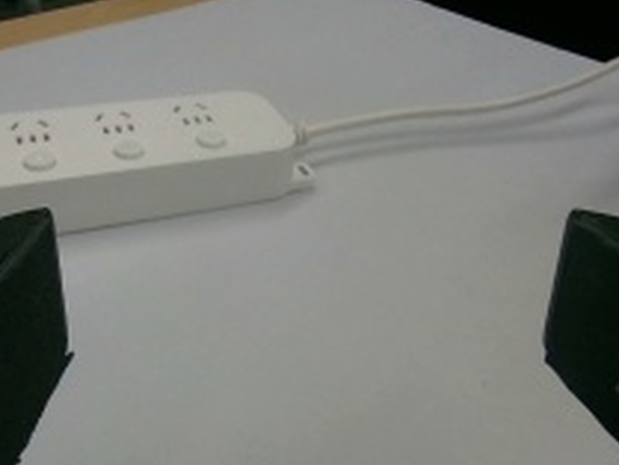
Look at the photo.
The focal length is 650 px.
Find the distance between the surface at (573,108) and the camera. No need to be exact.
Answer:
around 19 in
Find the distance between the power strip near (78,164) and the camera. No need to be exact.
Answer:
around 12 in
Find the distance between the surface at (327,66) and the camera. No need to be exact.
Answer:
around 20 in
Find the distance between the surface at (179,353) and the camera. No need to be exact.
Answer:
around 10 in
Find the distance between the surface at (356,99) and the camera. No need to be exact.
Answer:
around 18 in
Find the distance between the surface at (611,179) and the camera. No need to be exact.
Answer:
around 16 in
